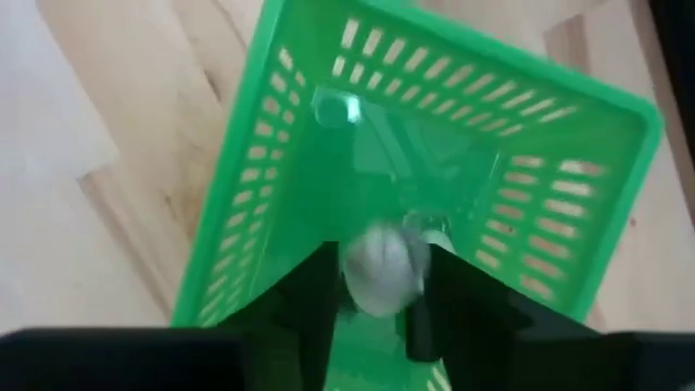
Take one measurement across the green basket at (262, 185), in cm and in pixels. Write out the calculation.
Real size ≈ 11.4 cm
Opposite edges: (224, 144), (612, 256)
Size in pixels = √((612 - 224)² + (256 - 144)²) = 404 px
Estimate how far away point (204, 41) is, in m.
0.137
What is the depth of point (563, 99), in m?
0.103
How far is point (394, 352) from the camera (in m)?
0.160
